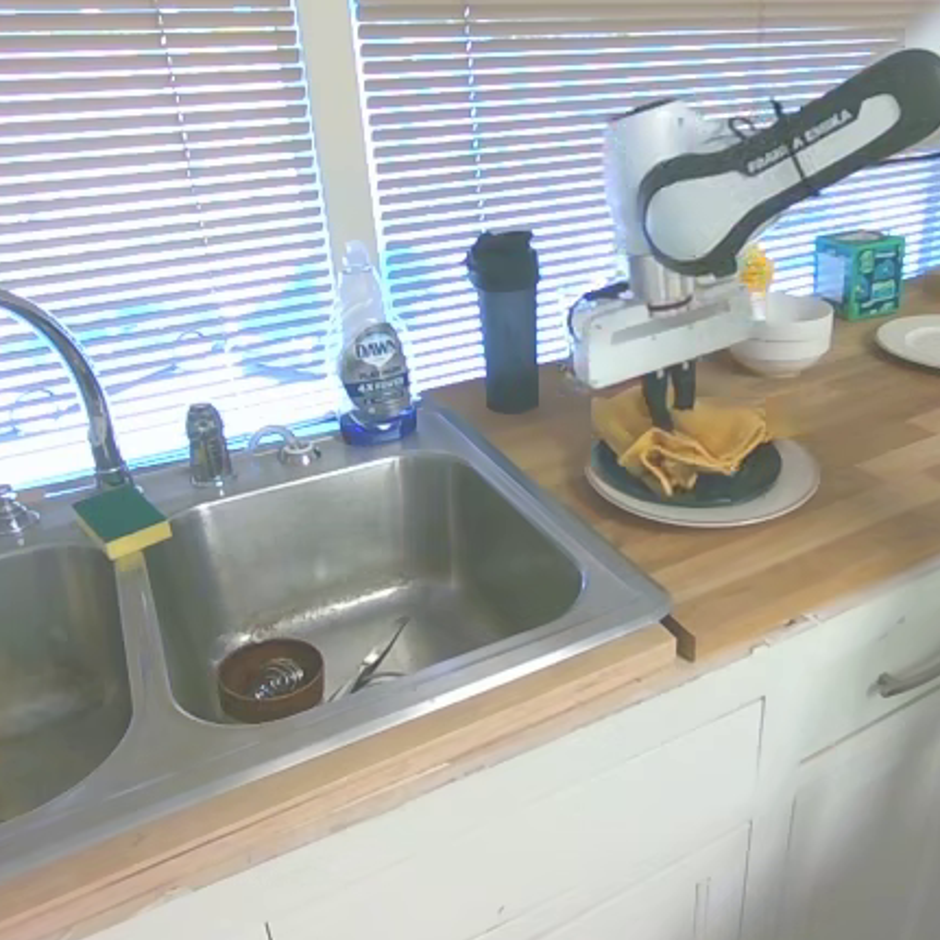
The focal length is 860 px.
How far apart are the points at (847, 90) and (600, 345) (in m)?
0.330
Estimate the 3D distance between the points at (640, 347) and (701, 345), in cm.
7.4
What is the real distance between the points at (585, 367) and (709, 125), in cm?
25.4
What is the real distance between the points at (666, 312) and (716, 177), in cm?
21.6
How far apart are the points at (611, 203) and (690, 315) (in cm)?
14.3
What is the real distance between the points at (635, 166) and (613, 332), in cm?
16.0
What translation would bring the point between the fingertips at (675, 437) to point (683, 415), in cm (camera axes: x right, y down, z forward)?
0.7, -2.4, -1.9
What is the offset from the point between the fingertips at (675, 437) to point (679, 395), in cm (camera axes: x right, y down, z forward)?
0.0, -4.5, -3.1
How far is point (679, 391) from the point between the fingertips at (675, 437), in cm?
5.9
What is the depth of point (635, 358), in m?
0.879
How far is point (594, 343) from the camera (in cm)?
85.3
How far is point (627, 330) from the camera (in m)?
0.866
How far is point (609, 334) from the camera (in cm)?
85.7
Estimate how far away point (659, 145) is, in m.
0.782
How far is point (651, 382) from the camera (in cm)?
91.9
